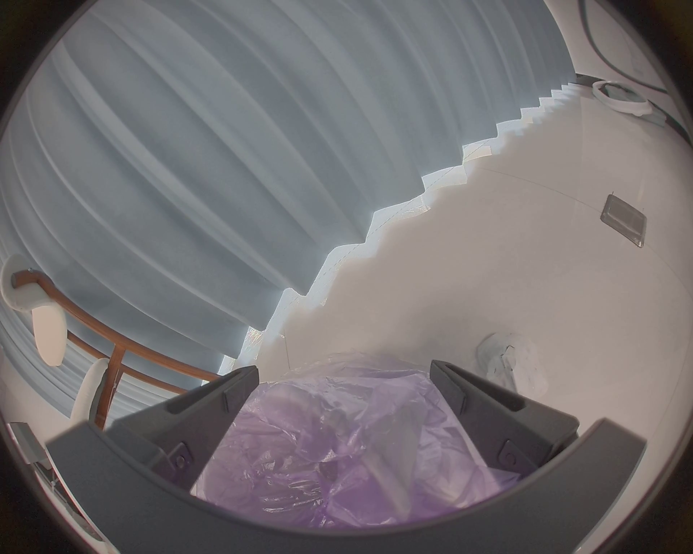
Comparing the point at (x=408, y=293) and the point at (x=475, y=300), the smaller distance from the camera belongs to the point at (x=475, y=300).
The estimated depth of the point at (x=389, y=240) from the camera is 513 mm.
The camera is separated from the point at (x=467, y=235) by 372 mm.
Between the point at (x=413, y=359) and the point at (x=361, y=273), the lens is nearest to the point at (x=413, y=359).
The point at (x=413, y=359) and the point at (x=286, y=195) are 471 mm apart.
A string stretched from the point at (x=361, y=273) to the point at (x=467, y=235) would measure 282 mm.
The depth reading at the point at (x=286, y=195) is 446 mm.
